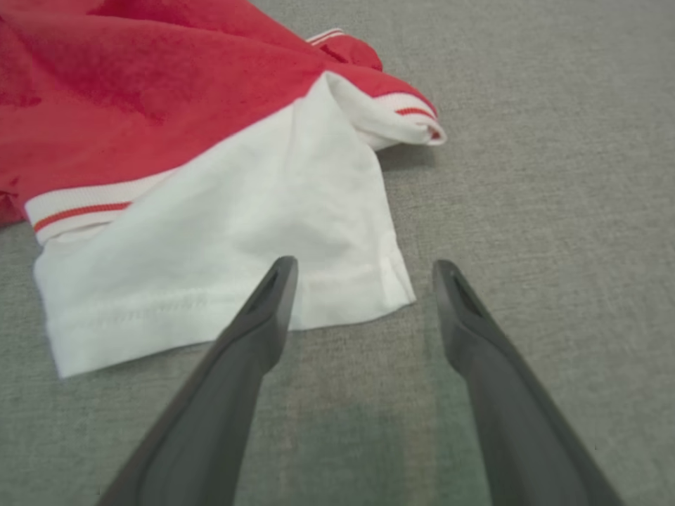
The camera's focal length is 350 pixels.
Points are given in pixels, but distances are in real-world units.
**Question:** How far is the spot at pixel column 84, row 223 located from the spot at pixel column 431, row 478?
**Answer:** 5.4 inches.

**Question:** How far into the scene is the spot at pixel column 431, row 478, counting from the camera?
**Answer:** 3.7 inches.

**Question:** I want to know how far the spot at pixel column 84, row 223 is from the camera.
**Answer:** 4.8 inches.

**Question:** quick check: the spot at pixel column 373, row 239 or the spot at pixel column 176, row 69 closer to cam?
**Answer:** The spot at pixel column 373, row 239.

